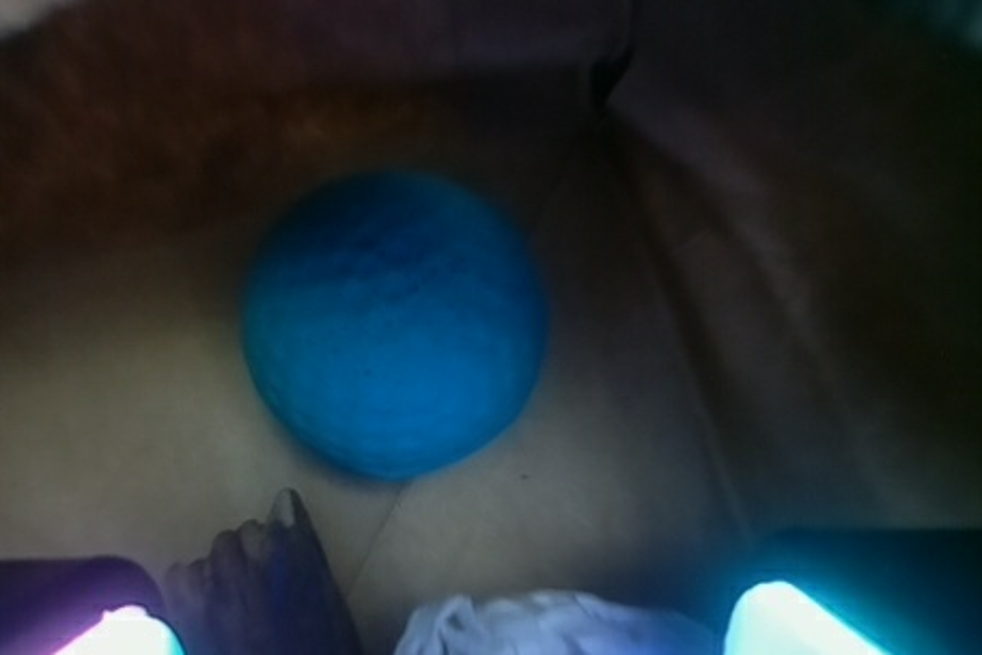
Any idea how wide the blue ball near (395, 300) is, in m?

about 0.043 meters

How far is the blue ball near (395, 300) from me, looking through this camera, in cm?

about 9.6 centimeters

